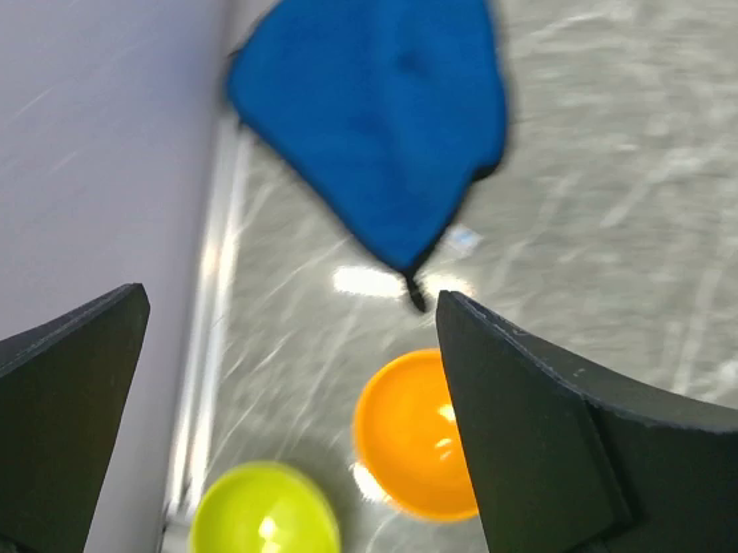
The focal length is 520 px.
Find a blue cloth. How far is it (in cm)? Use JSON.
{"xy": [367, 77], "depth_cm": 47.1}
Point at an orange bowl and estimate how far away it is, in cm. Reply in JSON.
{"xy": [406, 426], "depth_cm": 39.0}
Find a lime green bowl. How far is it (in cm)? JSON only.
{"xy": [263, 507], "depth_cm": 40.5}
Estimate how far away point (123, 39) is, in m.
0.383
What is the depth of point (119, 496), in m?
0.413
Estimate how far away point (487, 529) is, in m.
0.106
